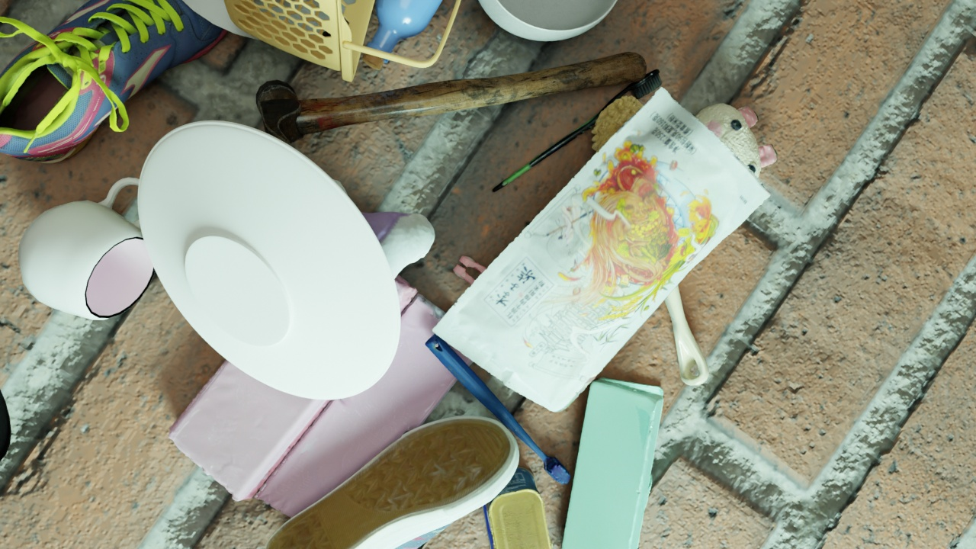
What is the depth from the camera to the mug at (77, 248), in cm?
55.9
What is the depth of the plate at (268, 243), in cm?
49.9
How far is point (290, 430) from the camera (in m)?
0.576
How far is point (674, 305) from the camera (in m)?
0.597
